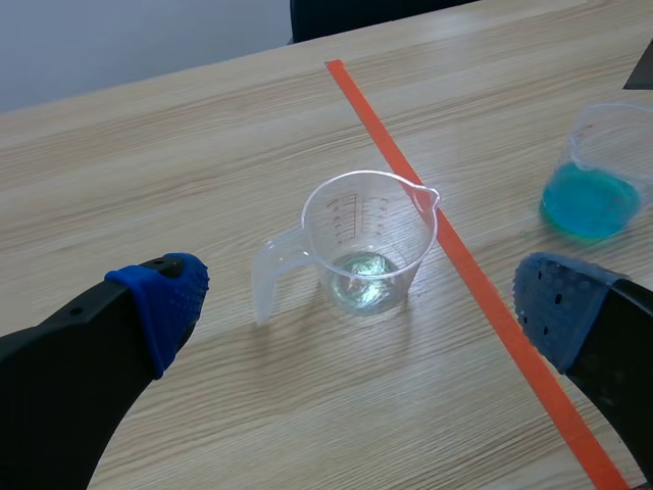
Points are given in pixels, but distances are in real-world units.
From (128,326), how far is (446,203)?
0.353 metres

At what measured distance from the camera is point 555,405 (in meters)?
0.286

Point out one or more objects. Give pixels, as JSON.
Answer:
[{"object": "clear cup", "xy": [367, 246]}]

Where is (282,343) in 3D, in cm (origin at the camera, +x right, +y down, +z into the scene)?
(-3.9, 7.3, 32.2)

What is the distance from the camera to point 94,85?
2.696ft

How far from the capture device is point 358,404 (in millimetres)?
294

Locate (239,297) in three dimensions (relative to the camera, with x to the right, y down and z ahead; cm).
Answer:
(-7.9, 3.9, 34.7)

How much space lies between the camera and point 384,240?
1.159ft

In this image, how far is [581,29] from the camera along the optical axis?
557 mm

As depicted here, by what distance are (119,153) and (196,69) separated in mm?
172

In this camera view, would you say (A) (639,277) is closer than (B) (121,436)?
No

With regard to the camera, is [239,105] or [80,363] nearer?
[80,363]

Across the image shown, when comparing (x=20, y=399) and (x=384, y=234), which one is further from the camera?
(x=384, y=234)

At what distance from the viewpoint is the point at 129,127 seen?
1.568 feet

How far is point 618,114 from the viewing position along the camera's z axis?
0.339 metres

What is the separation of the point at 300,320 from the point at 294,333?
1.2 cm

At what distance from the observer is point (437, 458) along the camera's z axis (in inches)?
10.70

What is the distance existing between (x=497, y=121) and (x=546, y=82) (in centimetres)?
10.7
